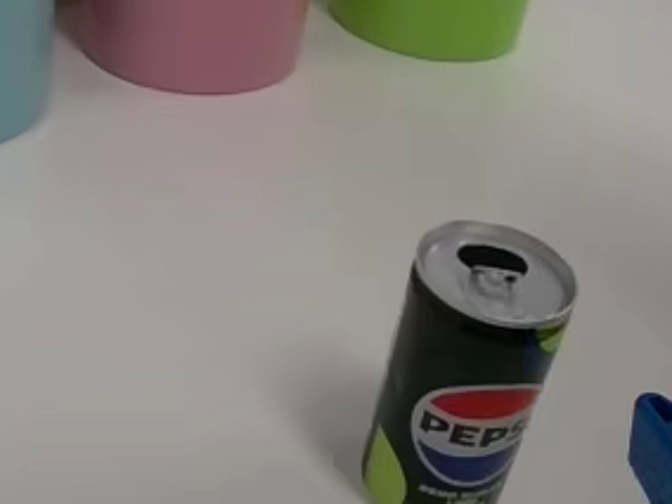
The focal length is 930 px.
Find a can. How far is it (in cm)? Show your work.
Position in the image: (474, 339)
Opposite edges: (392, 355), (533, 403)
Apparent size = sqrt((533 - 392)**2 + (403 - 355)**2) = 149 px
Real size ~ 4.8 cm
Depth = focal length * real size / apparent size = 930 * 4.8 / 149 = 30.0 cm
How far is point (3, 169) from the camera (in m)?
0.492
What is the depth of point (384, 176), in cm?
53.7
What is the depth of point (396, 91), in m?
0.633
